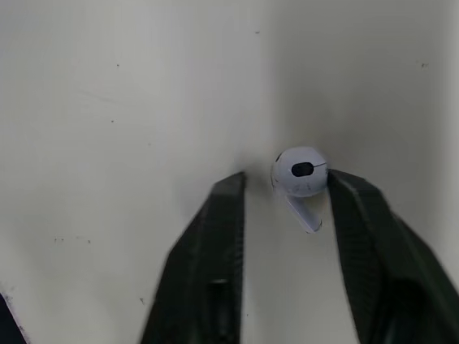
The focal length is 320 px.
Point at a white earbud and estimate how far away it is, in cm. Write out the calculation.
Position in the image: (298, 171)
Opposite edges: (299, 147), (299, 221)
Apparent span = 221 − 147 = 74 px
Real span ≈ 2.4 cm
Depth = focal length × real span ÷ apparent span = 320 × 2.4 ÷ 74 = 10.4 cm
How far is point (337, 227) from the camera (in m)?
0.085
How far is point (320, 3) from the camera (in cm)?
9.0
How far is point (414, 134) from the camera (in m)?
0.102
